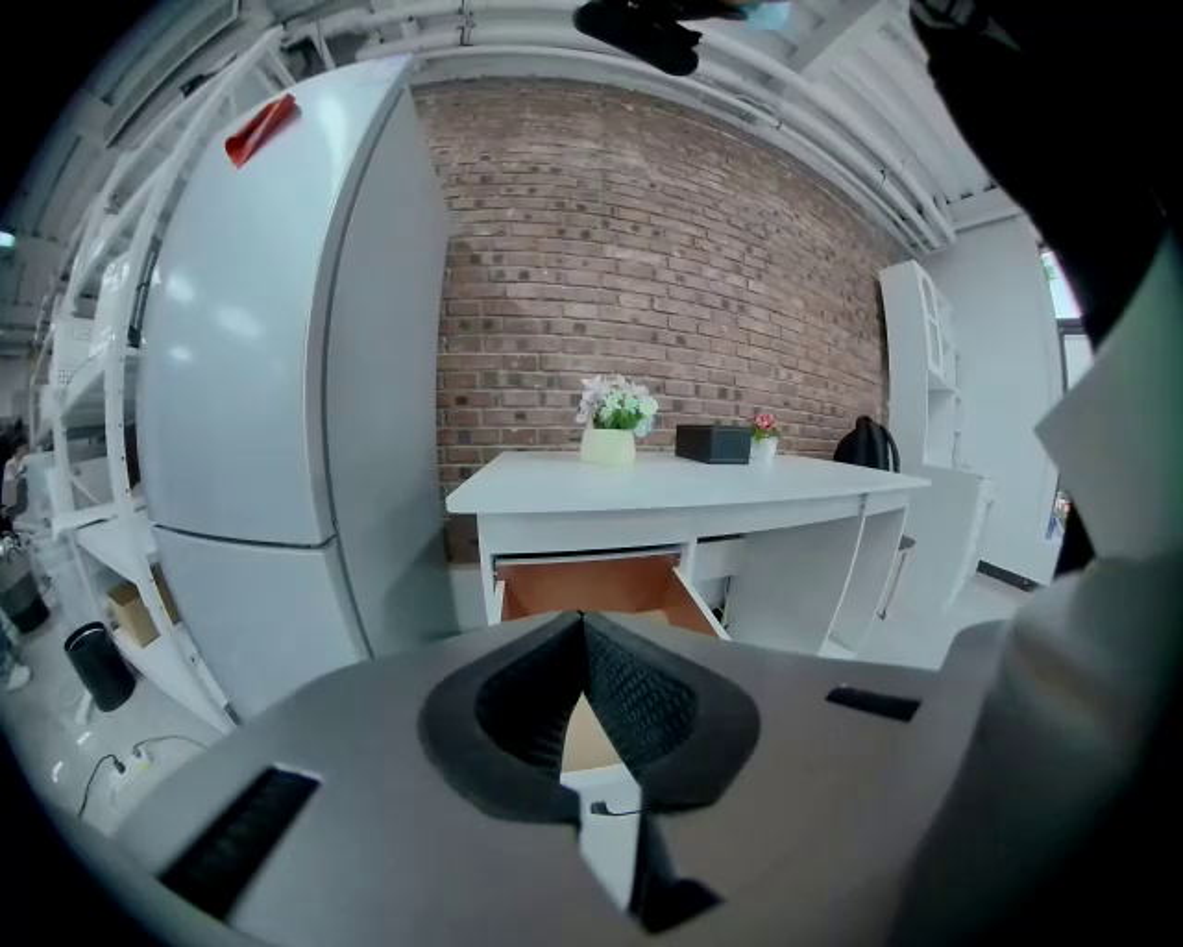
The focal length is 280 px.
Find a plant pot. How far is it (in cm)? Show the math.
Pixel: (610, 448)
Endpoints: (581, 445), (634, 449)
Apparent size = √((634 − 581)² + (449 − 445)²) = 53 px
True size ≈ 11.9 cm
Distance = focal length × true size ÷ apparent size = 280 × 11.9 ÷ 53 = 62.9 cm
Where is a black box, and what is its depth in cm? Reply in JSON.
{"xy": [695, 442], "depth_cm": 72.8}
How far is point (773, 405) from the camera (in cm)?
104.6
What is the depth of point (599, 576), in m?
0.427
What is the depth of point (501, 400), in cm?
84.4
